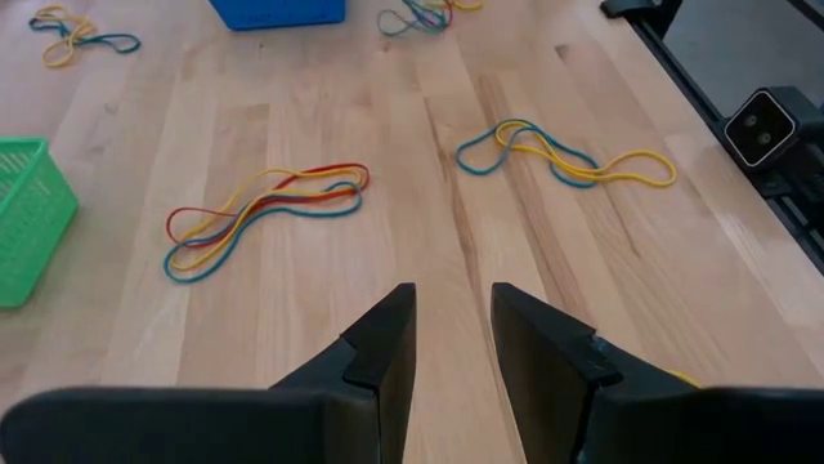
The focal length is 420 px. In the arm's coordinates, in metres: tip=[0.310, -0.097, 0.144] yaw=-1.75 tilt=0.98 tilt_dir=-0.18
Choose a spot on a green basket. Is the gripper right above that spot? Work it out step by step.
Green basket: at (39, 200)
Spot straight below the gripper: (435, 430)
Error right in the image: about -0.266 m
Error up in the image: about 0.135 m
Image right, in the arm's axes = (cos(yaw), sin(yaw)) = (cos(-1.75), sin(-1.75)) = (-0.178, -0.984)
Image up, in the arm's axes = (-sin(yaw), cos(yaw)) = (0.984, -0.178)
Move = error right * image right + error up * image up = -0.266 * (-0.178, -0.984) + 0.135 * (0.984, -0.178) = (0.180, 0.238) m
Target = tip + move = (0.310, -0.097) + (0.180, 0.238) = (0.490, 0.141) m
Length of the move = sqrt(0.180^2 + 0.238^2) = 0.298 m
Lined up (within 0.02 m)? 0.298 >= 0.02, so no
